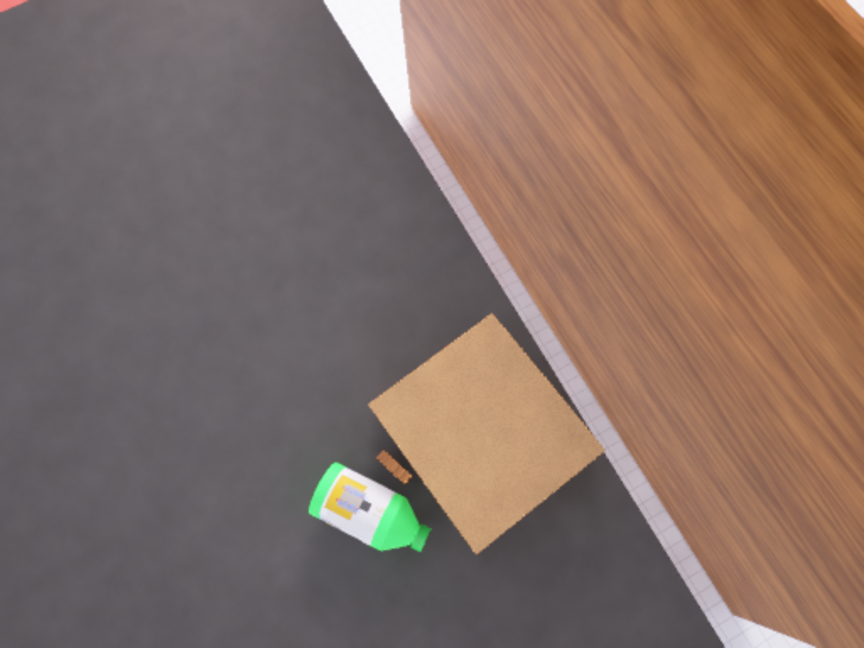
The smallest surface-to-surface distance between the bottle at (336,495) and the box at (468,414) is 3 cm.
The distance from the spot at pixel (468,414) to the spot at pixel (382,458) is 14 cm.
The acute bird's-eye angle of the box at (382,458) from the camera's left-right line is 42 degrees.
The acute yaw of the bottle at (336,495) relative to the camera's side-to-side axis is 26 degrees.
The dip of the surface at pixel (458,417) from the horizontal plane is 0 degrees.
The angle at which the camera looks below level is 73 degrees.
